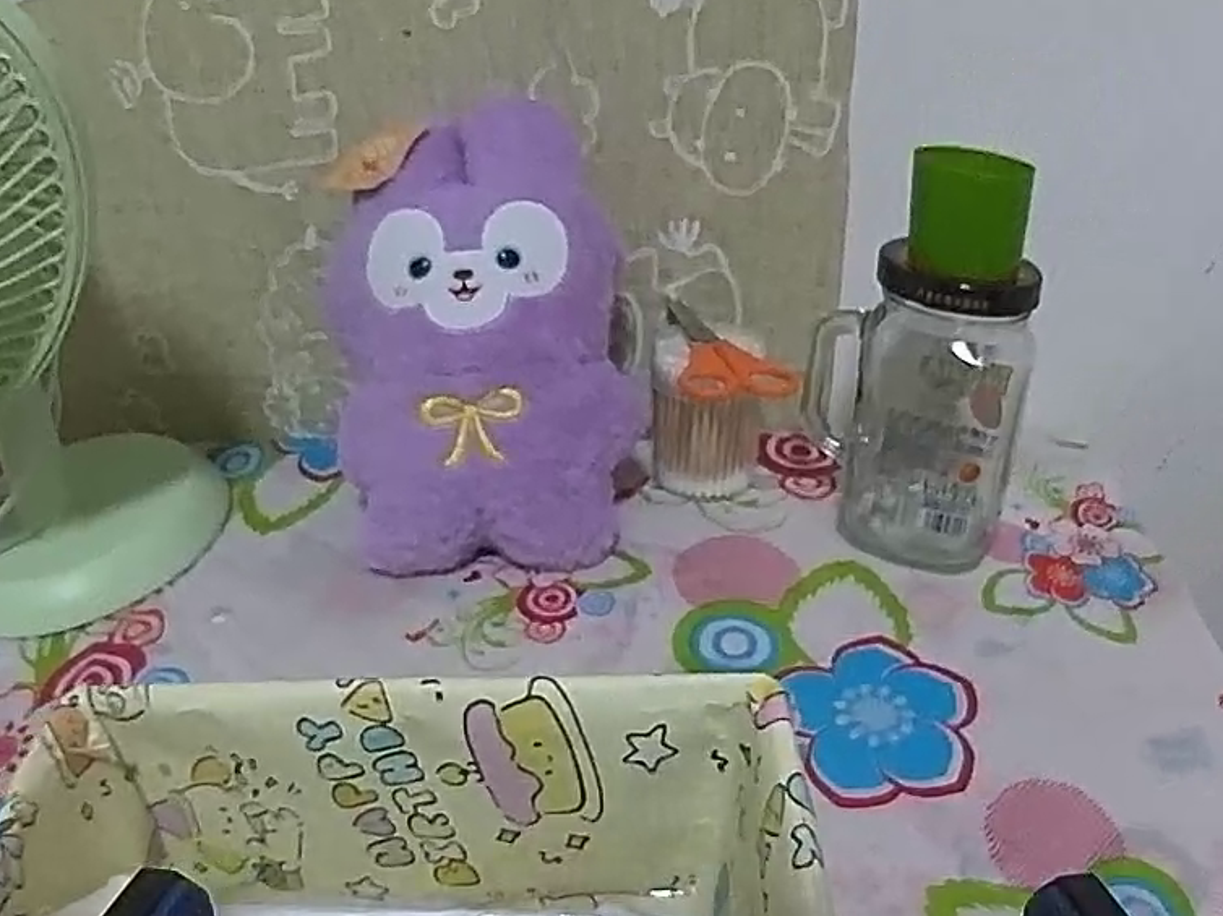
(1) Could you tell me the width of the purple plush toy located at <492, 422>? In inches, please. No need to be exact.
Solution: 5 in.
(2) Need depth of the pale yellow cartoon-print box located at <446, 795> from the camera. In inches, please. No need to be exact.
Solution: 10 in.
